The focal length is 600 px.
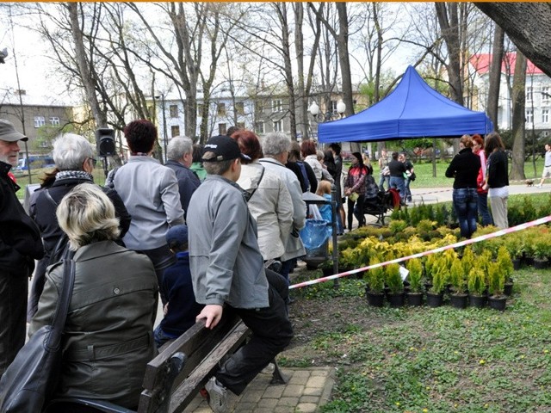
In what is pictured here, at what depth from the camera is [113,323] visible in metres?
2.51

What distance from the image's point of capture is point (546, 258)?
7512 mm

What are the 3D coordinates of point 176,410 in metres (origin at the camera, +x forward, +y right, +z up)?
(2.75, -0.46, -0.94)

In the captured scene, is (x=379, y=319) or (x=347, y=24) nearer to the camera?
(x=379, y=319)

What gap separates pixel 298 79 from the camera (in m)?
27.4

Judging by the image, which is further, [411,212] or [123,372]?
[411,212]

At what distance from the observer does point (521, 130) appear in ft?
83.7

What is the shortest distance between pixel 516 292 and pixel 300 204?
2.71m

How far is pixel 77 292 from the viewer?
2443mm

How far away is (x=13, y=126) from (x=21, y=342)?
1398 mm

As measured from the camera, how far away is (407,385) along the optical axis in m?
4.14

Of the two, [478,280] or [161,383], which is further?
[478,280]

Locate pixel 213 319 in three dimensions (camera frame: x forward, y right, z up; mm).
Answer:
(3029, -313, -576)

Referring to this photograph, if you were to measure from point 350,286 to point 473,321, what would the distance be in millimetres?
1756

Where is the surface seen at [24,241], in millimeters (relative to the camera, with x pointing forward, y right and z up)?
(3678, -1549, -215)

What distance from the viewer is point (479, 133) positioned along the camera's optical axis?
32.4 ft

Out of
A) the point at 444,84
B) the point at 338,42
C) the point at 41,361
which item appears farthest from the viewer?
the point at 444,84

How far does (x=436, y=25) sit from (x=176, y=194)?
34.2 m

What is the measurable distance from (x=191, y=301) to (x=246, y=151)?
5.54 feet

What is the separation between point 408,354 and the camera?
4727 millimetres

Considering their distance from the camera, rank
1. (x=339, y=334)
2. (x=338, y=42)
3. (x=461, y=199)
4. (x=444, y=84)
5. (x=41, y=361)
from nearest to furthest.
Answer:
(x=41, y=361) < (x=339, y=334) < (x=461, y=199) < (x=338, y=42) < (x=444, y=84)

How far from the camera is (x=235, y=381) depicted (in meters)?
3.45

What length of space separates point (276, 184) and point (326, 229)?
6.40 feet
